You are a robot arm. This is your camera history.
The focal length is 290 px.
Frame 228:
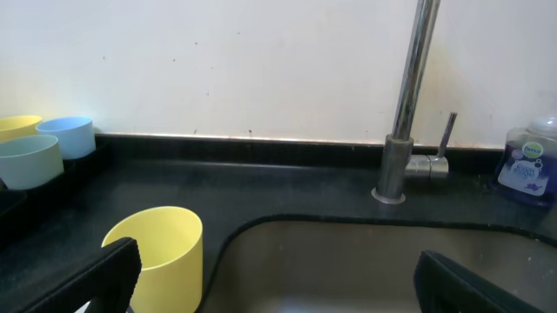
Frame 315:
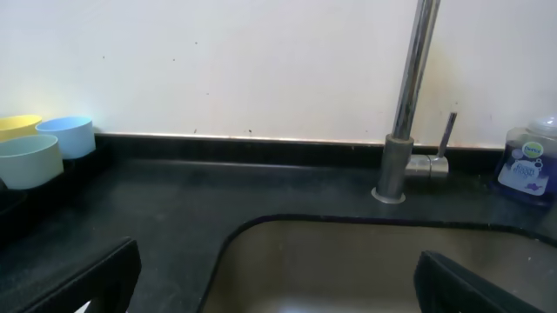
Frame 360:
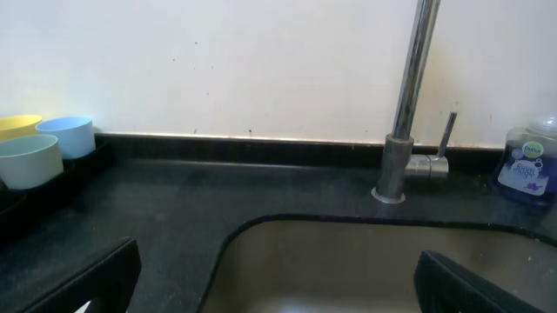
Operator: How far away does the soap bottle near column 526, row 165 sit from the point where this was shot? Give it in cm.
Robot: About 41.9 cm.
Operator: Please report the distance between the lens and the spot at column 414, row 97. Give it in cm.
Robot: About 38.1 cm.
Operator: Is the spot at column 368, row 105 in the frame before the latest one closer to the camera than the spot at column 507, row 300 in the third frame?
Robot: No.
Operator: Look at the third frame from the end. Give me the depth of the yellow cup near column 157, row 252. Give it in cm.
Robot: About 26.9 cm.
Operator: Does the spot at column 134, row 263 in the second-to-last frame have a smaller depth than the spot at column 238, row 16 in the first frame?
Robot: Yes.
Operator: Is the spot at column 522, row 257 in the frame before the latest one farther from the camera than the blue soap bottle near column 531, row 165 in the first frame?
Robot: No.
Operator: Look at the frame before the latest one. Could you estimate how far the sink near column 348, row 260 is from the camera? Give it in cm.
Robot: About 35.6 cm.
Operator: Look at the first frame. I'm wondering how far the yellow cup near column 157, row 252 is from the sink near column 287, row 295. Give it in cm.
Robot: About 14.5 cm.
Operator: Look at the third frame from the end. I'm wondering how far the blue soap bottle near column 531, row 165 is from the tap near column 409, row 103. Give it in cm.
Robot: About 21.4 cm.
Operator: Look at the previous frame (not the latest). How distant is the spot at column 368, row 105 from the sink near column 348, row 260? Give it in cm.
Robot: About 25.5 cm.
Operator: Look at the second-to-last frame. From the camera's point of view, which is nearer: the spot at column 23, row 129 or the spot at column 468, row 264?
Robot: The spot at column 468, row 264.
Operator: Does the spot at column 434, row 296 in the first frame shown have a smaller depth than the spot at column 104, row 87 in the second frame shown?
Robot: Yes.
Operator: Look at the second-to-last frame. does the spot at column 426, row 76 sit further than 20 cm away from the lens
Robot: Yes.
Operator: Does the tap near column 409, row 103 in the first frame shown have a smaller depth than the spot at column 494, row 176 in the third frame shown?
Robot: Yes.
